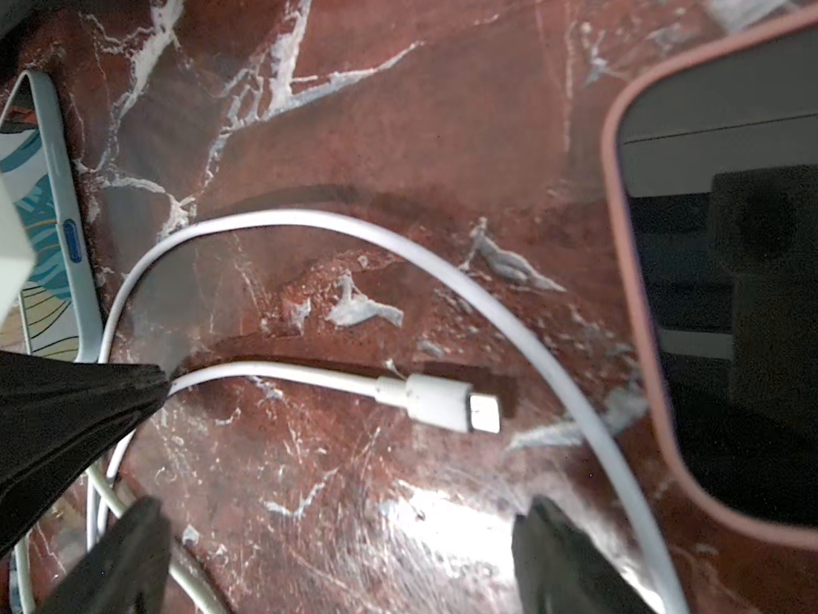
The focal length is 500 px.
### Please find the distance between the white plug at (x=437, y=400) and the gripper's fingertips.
3.8 cm

